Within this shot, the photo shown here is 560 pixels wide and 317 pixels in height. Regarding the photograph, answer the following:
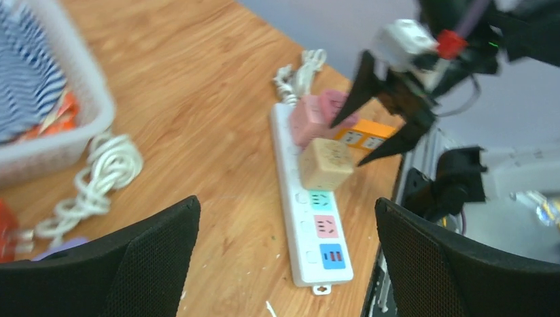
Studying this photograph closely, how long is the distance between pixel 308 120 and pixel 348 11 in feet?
1.231

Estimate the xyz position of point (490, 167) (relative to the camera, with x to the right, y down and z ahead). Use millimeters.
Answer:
(301, 12, 408)

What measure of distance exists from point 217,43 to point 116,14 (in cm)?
18.0

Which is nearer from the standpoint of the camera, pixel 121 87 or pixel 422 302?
pixel 422 302

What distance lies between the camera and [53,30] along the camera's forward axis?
33.8 centimetres

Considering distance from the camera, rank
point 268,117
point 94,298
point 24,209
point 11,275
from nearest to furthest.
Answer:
point 11,275 → point 94,298 → point 24,209 → point 268,117

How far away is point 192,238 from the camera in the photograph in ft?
0.456

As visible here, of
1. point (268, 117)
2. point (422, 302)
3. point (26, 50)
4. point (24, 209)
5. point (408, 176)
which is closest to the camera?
point (422, 302)

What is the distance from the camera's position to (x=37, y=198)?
12.70 inches

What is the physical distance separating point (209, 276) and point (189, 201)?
0.800 ft

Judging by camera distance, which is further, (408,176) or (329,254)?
(408,176)

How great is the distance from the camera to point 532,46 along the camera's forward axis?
28.7 centimetres

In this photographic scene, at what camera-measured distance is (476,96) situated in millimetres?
662

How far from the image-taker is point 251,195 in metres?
0.428

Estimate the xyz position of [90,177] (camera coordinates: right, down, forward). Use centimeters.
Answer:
(-22.1, 2.3, 34.5)

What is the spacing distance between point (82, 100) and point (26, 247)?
6.28 inches

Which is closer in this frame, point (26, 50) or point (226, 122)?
point (26, 50)

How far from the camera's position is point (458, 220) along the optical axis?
22.08 inches

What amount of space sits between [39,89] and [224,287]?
11.97 inches

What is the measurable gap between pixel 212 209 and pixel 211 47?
0.342m

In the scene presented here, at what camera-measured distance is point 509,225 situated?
635 mm

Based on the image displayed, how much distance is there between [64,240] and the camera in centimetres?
31.0

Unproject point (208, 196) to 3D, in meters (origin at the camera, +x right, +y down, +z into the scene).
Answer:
(-0.097, 0.052, 0.402)
